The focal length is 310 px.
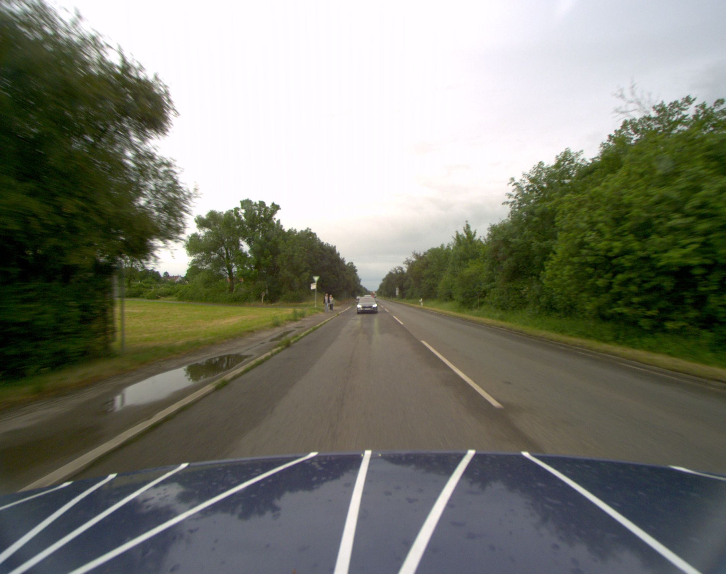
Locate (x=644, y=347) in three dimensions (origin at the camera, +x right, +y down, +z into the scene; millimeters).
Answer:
(8355, 1786, 8822)

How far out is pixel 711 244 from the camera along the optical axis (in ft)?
24.3

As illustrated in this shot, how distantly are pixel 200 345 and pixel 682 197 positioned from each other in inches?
569

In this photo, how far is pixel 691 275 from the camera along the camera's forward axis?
27.6ft

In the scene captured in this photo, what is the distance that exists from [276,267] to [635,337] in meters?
45.6

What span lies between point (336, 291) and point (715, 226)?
1885 inches

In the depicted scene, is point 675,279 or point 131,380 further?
point 675,279

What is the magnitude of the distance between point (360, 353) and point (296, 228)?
55902 millimetres

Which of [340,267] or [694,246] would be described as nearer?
[694,246]

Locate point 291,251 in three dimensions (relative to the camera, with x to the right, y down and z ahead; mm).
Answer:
(-10221, -4948, 44256)

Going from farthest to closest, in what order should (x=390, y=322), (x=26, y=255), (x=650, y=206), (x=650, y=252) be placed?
1. (x=390, y=322)
2. (x=650, y=206)
3. (x=650, y=252)
4. (x=26, y=255)

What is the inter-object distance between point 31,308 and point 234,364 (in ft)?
12.5

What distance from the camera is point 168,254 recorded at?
8942 millimetres

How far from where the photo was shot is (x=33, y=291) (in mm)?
5872

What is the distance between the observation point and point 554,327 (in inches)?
517

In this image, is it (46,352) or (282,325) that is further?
(282,325)

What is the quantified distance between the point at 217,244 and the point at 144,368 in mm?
44586

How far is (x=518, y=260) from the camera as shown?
1860 cm

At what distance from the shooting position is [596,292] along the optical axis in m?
9.86

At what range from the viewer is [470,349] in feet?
30.7

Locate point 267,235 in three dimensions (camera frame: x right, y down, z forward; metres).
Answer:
(-14.31, -7.77, 46.89)

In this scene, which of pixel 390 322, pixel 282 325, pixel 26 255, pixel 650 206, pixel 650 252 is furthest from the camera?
pixel 390 322

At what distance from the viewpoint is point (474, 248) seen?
37.2 m
